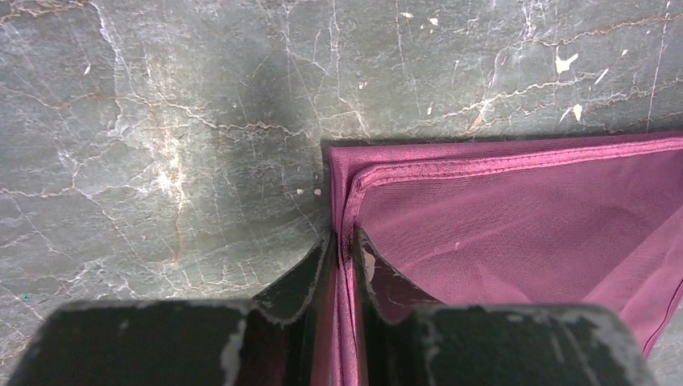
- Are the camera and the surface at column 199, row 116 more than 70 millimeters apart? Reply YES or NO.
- YES
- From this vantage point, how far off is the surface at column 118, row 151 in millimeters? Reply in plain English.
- Along the camera's viewing axis, the surface at column 118, row 151 is 117 millimeters out.
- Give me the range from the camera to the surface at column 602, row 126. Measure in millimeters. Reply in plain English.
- The picture puts the surface at column 602, row 126 at a depth of 166 millimeters.
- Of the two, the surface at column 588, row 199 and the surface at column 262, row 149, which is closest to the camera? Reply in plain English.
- The surface at column 588, row 199 and the surface at column 262, row 149 differ in depth, and the closer of them is the surface at column 262, row 149.
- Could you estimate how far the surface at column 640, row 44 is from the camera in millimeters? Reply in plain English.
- From the look of it, the surface at column 640, row 44 is 153 millimeters from the camera.
